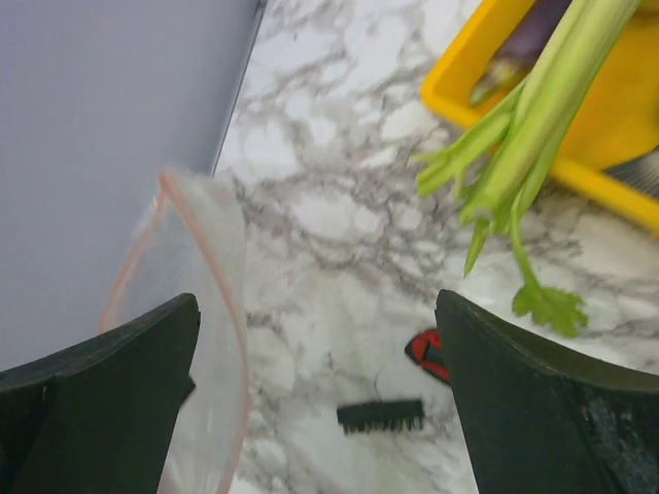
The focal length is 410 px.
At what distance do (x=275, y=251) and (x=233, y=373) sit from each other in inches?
5.52

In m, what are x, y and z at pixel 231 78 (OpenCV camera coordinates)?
(-0.150, -0.253, 0.598)

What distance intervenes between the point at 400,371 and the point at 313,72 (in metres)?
0.349

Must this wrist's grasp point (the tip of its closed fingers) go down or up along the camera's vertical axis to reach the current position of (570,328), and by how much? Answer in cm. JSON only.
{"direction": "down", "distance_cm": 3.0}

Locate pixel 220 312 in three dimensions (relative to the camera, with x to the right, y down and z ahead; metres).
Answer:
(-0.129, 0.073, 0.467)

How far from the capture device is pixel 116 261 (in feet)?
1.665

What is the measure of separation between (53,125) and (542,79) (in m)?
0.469

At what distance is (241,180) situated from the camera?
0.504 m

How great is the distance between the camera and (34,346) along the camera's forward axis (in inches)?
17.71

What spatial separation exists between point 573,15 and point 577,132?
0.090 metres

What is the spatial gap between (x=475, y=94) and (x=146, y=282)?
439 millimetres

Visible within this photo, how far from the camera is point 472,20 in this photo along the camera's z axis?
30.4cm

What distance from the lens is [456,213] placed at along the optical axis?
1.121 feet

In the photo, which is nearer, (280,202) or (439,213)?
(439,213)

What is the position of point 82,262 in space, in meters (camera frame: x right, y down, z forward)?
(-0.296, 0.016, 0.476)

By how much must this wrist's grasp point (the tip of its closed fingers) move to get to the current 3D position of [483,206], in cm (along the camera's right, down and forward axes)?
(9.5, -4.5, 8.8)

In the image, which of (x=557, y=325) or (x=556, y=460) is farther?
(x=557, y=325)

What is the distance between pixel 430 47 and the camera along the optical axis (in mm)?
394

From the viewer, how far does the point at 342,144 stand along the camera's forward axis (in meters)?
0.427

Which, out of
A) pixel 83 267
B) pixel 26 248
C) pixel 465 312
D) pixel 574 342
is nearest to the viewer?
pixel 465 312

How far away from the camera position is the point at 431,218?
35.3 centimetres

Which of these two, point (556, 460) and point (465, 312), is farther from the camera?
point (465, 312)

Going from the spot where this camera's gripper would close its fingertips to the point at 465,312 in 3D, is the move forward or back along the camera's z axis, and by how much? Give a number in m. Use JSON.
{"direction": "back", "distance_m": 0.032}

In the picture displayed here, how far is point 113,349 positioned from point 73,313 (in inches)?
18.32

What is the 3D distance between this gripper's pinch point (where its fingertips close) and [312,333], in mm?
254

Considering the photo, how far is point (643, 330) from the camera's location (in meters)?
0.256

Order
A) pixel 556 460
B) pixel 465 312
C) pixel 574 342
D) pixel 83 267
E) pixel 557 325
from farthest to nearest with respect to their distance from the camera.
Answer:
pixel 83 267 > pixel 574 342 > pixel 557 325 > pixel 465 312 > pixel 556 460
